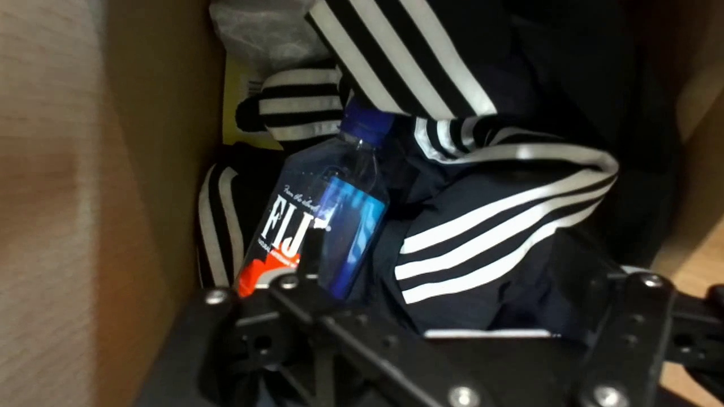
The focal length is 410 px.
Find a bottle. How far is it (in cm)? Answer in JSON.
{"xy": [330, 196], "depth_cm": 24.3}
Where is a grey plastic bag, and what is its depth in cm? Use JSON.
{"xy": [267, 35], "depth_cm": 26.7}
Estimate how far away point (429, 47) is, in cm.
20.0
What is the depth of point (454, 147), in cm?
29.7
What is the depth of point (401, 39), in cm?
19.9
